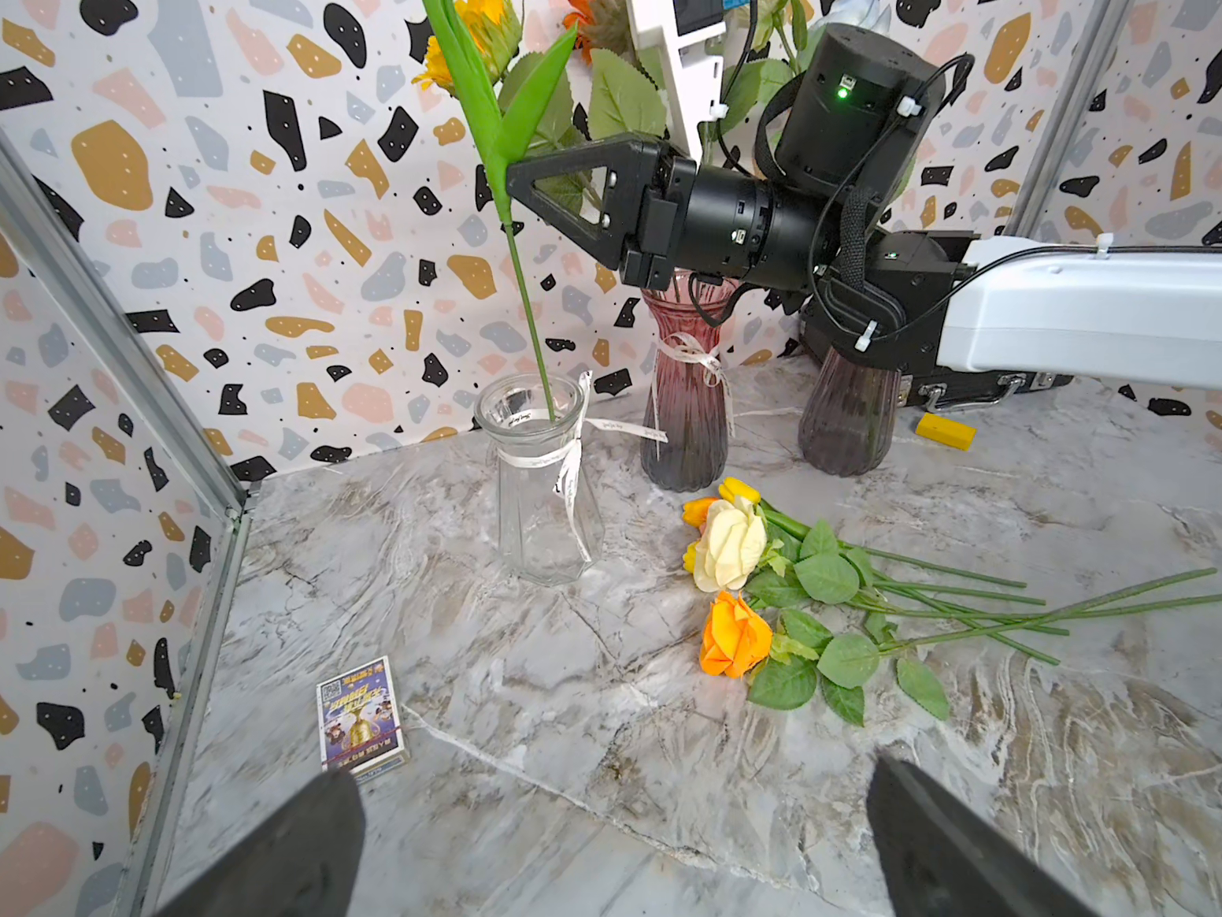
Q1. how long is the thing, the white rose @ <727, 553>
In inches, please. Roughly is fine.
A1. approximately 3 in

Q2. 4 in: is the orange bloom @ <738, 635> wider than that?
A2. no

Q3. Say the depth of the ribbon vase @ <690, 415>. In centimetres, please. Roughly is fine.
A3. approximately 54 cm

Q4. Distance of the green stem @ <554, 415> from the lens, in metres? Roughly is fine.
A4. approximately 0.45 m

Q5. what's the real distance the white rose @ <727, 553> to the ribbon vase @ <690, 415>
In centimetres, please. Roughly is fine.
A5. approximately 15 cm

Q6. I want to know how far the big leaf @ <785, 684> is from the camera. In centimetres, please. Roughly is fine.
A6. approximately 44 cm

